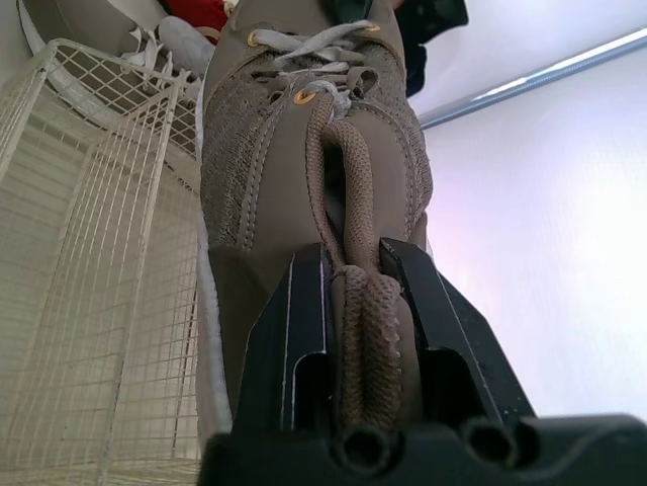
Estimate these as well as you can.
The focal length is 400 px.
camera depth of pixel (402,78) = 15.2 cm
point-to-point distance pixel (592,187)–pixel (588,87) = 27.1 cm
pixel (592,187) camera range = 85.6 cm
